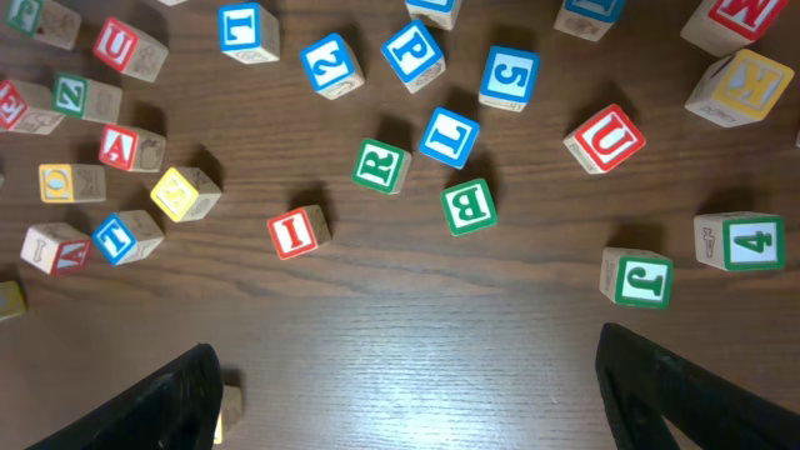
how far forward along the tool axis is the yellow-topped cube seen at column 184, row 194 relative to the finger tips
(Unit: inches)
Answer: 7.9 inches
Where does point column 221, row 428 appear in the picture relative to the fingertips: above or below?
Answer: Below
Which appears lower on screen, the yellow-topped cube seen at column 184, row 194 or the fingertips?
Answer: The fingertips
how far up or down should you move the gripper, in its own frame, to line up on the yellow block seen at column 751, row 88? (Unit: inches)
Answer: 1.8 inches up
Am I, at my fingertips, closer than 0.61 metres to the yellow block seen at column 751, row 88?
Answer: Yes
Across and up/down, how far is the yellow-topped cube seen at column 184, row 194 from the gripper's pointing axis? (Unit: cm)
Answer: 15.4 centimetres to the left, 3.1 centimetres down
